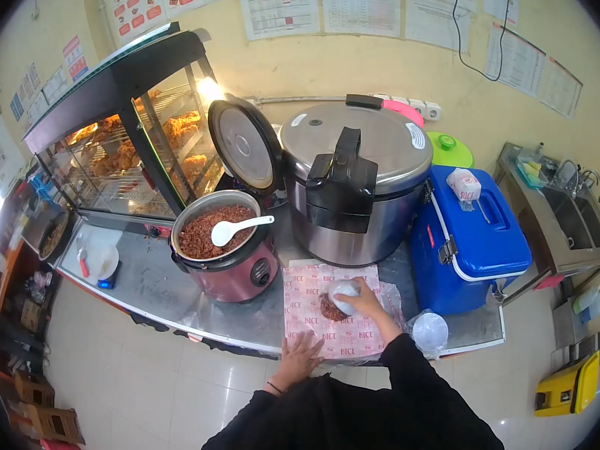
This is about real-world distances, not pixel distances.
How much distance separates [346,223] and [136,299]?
72.1cm

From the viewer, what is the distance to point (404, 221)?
0.569 meters

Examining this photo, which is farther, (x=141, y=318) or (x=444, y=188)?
(x=141, y=318)

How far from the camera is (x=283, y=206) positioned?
0.808 metres

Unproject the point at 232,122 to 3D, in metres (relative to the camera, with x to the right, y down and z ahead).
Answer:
(-0.161, -0.244, 0.496)

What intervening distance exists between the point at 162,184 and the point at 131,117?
201mm

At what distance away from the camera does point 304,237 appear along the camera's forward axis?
2.266 ft

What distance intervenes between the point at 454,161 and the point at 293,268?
609 mm

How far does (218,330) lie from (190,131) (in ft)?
1.876

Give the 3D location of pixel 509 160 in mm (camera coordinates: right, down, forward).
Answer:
(1166, -355, 852)

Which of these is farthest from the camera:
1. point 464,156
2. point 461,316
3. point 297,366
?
point 464,156

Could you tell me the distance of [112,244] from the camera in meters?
0.743

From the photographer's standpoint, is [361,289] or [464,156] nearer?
[361,289]

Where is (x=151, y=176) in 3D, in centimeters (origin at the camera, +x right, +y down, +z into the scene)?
(-37.0, -12.0, 48.5)

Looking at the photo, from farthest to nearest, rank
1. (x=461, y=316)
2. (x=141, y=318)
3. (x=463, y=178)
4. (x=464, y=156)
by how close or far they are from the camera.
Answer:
(x=141, y=318) > (x=464, y=156) > (x=461, y=316) > (x=463, y=178)

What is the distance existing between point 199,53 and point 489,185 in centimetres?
87.8

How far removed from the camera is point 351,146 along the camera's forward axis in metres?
0.359

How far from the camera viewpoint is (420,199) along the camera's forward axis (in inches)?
20.56

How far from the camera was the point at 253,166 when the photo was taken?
1.814 ft

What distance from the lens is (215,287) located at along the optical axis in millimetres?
595

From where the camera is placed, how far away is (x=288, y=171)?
0.494m

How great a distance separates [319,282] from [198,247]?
340mm
